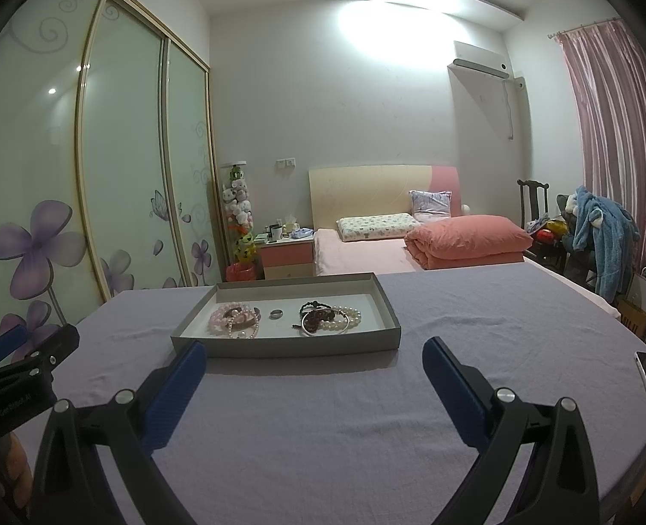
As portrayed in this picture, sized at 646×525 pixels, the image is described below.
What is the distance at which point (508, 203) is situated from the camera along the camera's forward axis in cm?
238.8

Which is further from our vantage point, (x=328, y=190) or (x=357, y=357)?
(x=328, y=190)

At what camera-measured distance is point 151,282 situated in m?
1.240

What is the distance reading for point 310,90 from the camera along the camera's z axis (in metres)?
2.044

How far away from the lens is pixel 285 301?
19.14 inches

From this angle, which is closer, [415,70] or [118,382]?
[118,382]

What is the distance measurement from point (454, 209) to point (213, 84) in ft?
8.675

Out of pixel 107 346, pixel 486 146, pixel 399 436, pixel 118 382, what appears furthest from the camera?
pixel 486 146

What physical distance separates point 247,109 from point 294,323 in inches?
92.12

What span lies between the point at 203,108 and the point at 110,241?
1.641 m

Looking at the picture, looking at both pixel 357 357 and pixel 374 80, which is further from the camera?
pixel 374 80

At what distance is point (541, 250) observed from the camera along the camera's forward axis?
5.535ft

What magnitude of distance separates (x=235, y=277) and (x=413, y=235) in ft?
4.636

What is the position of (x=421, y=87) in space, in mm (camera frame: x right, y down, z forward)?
(981, -1728, 2035)

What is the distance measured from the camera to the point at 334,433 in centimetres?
21.0

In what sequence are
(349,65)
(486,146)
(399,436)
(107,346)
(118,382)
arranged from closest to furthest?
(399,436) < (118,382) < (107,346) < (349,65) < (486,146)

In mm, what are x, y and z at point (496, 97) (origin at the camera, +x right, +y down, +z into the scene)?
(1966, -1868, 2034)

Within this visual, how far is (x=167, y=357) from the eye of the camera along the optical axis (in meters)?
0.326

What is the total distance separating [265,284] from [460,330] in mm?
364

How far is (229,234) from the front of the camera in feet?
7.508

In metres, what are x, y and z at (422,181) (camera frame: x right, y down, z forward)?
(0.931, -0.757, 2.258)

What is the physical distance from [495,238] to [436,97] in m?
1.761

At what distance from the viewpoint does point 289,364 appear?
1.034 feet
